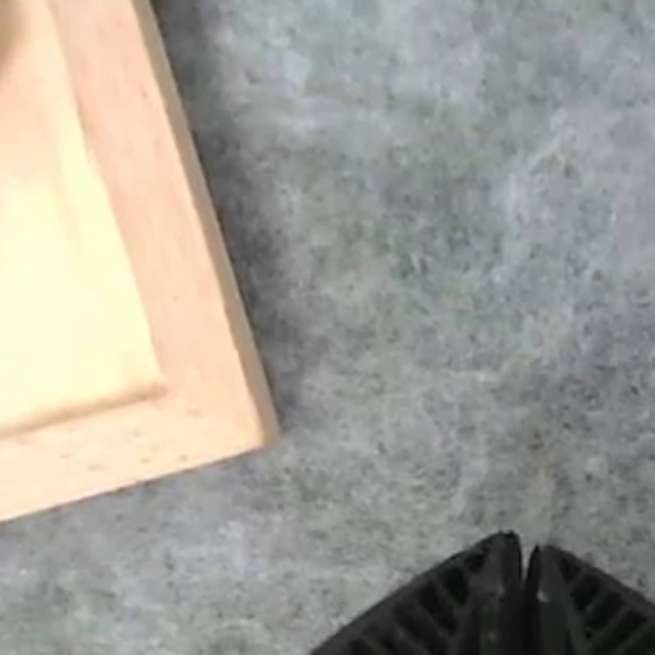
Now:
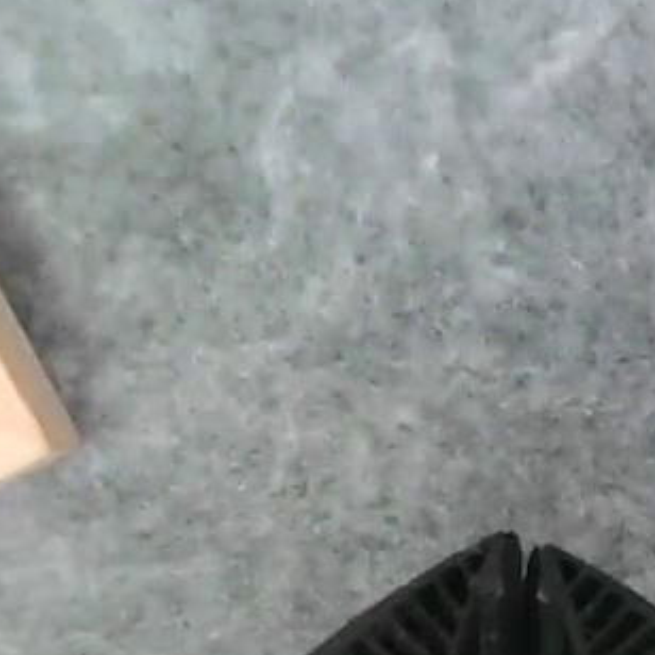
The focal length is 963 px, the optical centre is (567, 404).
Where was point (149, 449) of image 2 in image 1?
[344, 454]
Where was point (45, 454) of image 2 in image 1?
[257, 444]
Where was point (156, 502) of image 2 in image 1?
[338, 505]
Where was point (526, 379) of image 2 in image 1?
out of view
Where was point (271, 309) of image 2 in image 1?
[484, 341]
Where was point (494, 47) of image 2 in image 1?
out of view
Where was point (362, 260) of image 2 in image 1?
[579, 310]
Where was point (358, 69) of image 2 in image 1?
[611, 128]
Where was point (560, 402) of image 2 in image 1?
out of view
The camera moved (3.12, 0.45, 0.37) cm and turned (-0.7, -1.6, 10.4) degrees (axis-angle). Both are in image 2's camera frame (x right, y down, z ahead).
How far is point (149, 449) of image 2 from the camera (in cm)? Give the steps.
In image 1: (344, 454)
Lens distortion: small
With the camera's turn undone = (344, 454) rotated by (0.7, 1.6, -10.4) degrees = (384, 479)
Shift in x = 384 - 149 = 235 px
Pixels from centre = 384 - 567 = -183 px
Depth = (focal length * move right - pixels from centre * move ahead) / shift = (963 * 3.12 - (-183) * 0.37) / 235 = (3004.56 - (-67.71)) / 235 = 3072.27 / 235 = 13.1 cm
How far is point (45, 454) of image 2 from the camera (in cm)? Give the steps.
In image 1: (257, 444)
Lens distortion: small
With the camera's turn undone = (257, 444) rotated by (0.7, 1.6, -10.4) degrees = (298, 484)
Shift in x = 298 - 45 = 253 px
Pixels from centre = 298 - 567 = -269 px
Depth = (focal length * move right - pixels from centre * move ahead) / shift = (963 * 3.12 - (-269) * 0.37) / 253 = (3004.56 - (-99.53)) / 253 = 3104.09 / 253 = 12.3 cm
